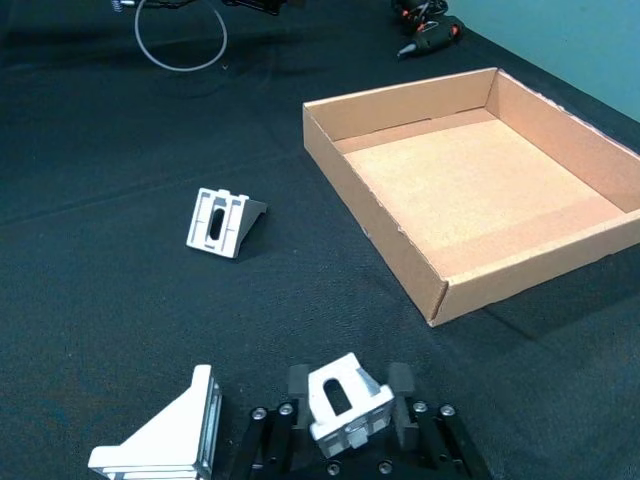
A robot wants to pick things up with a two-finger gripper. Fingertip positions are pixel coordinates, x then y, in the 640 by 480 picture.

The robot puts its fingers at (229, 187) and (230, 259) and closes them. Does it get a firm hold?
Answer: No

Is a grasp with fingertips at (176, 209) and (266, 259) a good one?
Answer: Yes

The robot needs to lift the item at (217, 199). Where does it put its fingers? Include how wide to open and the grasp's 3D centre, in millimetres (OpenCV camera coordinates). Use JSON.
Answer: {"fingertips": [[191, 211], [265, 230]], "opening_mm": 56, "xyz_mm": [-63, -14, 272]}

